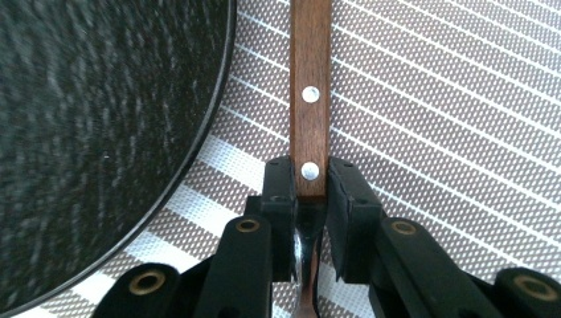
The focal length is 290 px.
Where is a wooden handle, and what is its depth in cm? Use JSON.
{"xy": [314, 127], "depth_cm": 8.8}
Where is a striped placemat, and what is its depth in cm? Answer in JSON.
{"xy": [446, 72], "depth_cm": 11.8}
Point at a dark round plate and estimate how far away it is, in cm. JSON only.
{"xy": [114, 65], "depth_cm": 11.1}
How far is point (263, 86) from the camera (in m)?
0.120
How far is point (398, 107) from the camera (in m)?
0.118
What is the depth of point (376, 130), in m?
0.117
